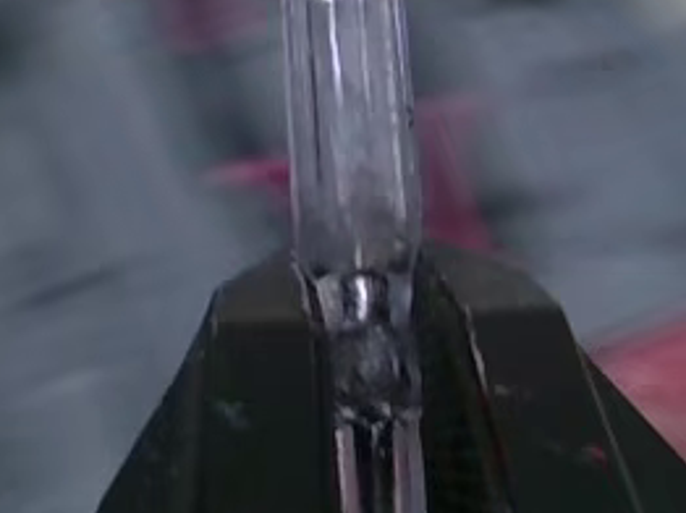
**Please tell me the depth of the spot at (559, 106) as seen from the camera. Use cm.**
about 24.4 centimeters

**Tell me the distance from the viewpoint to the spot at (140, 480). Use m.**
about 0.067 meters

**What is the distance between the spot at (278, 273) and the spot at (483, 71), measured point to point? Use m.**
about 0.168 meters

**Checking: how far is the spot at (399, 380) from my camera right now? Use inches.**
about 3.7 inches

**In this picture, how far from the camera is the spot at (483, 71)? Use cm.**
about 24.4 centimeters

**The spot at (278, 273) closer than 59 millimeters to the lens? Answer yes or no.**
no

